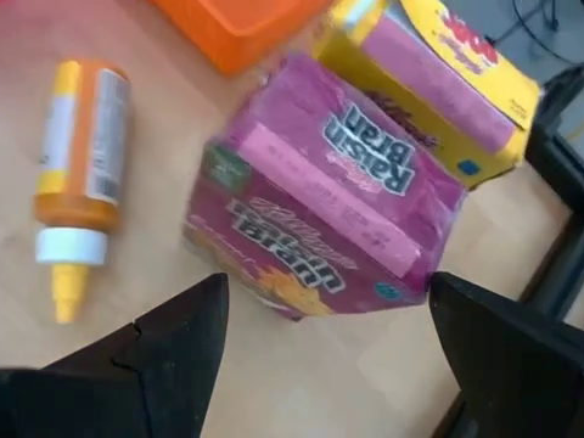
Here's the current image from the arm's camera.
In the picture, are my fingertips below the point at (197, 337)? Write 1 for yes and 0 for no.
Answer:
0
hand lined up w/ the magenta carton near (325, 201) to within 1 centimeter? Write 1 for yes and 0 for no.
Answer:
0
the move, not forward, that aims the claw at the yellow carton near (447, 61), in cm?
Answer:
right 3.6 centimeters / up 5.9 centimeters
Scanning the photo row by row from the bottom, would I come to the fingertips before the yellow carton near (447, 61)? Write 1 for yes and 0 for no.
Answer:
1
